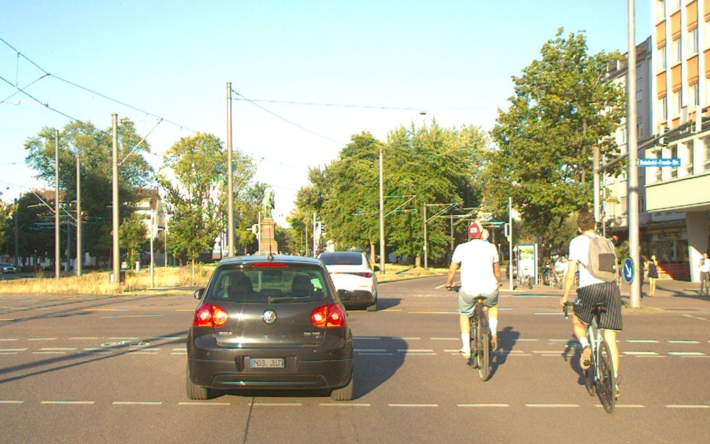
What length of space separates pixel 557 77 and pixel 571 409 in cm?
4714

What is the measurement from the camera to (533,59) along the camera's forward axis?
53378 mm

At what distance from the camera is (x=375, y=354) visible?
1322 centimetres

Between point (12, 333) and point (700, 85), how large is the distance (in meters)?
41.4

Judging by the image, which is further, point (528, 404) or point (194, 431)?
point (528, 404)

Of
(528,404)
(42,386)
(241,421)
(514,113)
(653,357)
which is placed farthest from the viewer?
(514,113)

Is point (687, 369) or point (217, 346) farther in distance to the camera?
point (687, 369)

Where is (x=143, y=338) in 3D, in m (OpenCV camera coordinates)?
(-3.65, 1.92, 15.58)

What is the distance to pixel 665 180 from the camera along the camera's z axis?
173 ft

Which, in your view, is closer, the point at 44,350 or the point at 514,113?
the point at 44,350

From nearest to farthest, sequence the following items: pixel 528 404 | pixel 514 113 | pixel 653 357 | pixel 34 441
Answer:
1. pixel 34 441
2. pixel 528 404
3. pixel 653 357
4. pixel 514 113

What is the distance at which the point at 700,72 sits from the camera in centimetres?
4916

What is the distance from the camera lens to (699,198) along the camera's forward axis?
4855 centimetres

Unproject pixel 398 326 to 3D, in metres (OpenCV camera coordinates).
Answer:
(0.86, 1.98, 18.25)

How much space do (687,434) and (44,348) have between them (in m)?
9.82

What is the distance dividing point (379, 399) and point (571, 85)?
150 ft

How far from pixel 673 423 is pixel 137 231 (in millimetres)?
58337

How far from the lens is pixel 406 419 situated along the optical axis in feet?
27.7

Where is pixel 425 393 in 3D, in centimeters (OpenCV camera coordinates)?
(76, 177, 985)

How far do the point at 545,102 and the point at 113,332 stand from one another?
1669 inches

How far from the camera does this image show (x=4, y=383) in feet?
33.5

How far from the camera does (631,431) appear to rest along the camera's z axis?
26.3 feet

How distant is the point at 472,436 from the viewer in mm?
7791
